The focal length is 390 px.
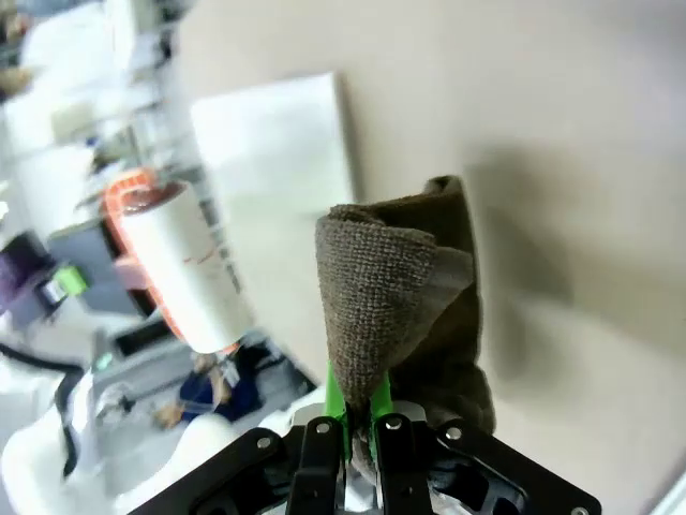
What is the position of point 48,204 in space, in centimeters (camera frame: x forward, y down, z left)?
(352.7, -69.8, 334.0)

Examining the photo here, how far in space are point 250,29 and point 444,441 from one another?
404 millimetres

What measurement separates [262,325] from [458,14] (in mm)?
684

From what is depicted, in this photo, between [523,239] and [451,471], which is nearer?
[451,471]

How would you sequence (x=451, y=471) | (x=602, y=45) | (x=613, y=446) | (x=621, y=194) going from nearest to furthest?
1. (x=451, y=471)
2. (x=602, y=45)
3. (x=621, y=194)
4. (x=613, y=446)

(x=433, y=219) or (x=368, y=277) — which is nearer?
(x=368, y=277)

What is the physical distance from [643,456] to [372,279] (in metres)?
0.195

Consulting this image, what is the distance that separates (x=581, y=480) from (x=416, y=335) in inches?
7.73

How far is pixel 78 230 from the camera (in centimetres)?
25.2

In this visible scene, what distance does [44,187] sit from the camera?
3.440 metres

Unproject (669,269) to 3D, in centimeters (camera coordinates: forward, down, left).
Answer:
(12.6, 0.2, -14.1)

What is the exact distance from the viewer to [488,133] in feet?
0.614

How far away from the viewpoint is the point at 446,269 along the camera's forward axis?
0.416 ft

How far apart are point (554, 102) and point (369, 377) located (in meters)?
0.142

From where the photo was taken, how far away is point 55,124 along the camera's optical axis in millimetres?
3165

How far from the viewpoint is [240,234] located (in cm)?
64.6

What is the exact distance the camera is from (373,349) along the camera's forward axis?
0.122 metres

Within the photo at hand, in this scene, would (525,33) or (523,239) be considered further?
(523,239)

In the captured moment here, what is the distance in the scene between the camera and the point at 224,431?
0.783 m

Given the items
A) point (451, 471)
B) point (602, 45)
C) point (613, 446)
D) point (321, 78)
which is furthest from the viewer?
point (321, 78)

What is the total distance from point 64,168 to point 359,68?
4.511m

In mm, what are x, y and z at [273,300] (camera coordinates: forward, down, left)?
(626, 57, 111)

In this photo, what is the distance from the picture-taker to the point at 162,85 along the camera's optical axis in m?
3.391
